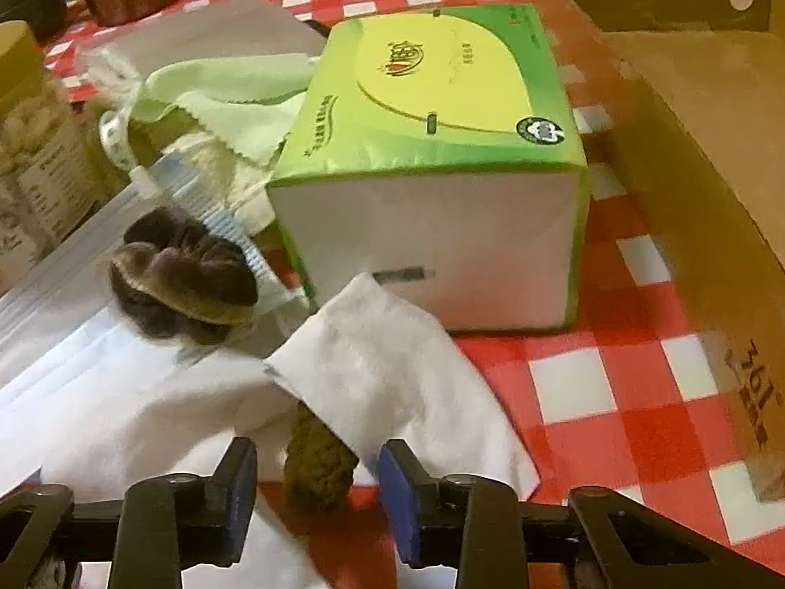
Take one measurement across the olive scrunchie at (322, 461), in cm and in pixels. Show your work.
True size ≈ 2.1 cm
Opposite edges: (286, 454), (353, 478)
Size in the image = √((353 - 286)² + (478 - 454)²) = 71 px
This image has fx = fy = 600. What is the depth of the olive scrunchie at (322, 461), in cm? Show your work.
Distance = focal length · true size / size in the image = 600 · 2.1 / 71 = 17.7 cm
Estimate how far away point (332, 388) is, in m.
0.169
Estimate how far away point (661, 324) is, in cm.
20.6
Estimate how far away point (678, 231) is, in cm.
20.2
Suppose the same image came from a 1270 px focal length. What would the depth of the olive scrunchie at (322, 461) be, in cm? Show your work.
Distance = focal length · true size / size in the image = 1270 · 2.1 / 71 = 37.6 cm
